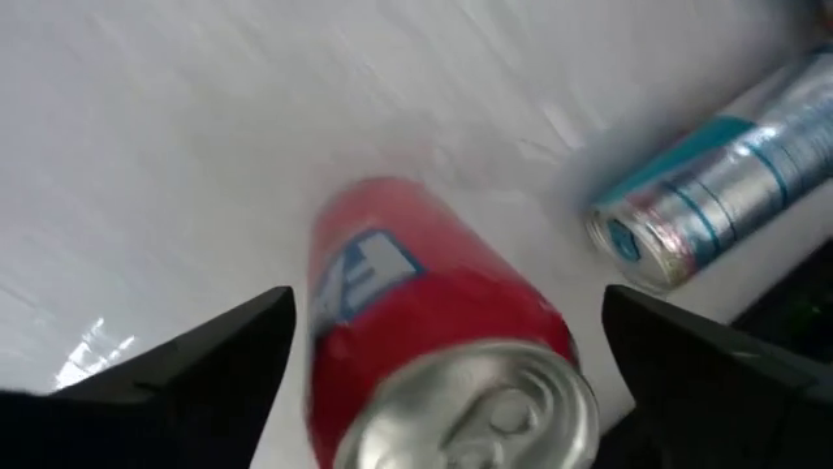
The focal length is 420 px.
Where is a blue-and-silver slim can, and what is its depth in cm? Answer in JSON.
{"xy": [729, 183], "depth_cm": 17.8}
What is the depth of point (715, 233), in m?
0.18
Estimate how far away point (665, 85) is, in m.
0.21
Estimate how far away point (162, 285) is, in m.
0.19
